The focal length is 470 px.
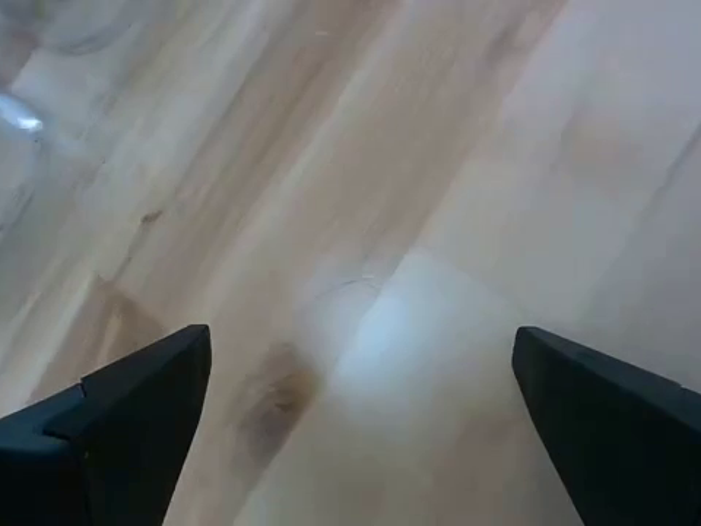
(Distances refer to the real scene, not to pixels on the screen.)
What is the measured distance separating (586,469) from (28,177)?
0.19 metres

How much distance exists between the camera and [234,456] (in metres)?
0.12

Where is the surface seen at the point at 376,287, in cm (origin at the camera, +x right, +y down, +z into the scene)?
(0.6, 0.6, 12.6)

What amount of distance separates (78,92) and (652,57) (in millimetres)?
184

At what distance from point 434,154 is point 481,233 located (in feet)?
0.08

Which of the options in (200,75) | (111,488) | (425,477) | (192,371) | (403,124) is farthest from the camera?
(200,75)

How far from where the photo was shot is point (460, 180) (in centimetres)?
12.7

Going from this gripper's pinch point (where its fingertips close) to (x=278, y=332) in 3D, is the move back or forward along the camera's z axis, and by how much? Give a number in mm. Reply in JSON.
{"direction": "forward", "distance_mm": 20}

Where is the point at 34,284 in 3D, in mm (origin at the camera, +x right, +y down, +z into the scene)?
(-109, 7, 155)

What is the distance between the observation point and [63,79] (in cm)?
17.4

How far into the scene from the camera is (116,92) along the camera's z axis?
166 millimetres

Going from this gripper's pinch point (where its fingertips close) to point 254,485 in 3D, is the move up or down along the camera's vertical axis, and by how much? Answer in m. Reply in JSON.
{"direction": "down", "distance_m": 0.038}

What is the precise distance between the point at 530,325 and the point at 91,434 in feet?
0.31

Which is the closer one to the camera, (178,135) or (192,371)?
(192,371)

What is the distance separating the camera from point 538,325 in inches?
4.50

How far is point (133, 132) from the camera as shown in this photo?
159 millimetres

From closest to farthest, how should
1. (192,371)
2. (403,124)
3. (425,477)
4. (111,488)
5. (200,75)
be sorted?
(111,488) → (192,371) → (425,477) → (403,124) → (200,75)

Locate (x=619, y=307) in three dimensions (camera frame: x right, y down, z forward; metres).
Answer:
(0.061, 0.010, 0.111)

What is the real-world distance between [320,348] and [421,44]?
9.2 centimetres

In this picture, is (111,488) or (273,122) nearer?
(111,488)

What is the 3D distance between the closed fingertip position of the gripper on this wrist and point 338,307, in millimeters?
20

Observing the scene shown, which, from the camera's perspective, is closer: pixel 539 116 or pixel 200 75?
pixel 539 116

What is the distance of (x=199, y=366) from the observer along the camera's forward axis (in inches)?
3.79

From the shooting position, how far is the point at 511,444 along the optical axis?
11.0 centimetres

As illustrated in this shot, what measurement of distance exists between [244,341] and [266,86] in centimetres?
8.0

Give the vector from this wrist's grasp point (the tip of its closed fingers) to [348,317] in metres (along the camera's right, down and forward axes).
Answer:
(-0.004, -0.006, 0.016)

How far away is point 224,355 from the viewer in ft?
0.43
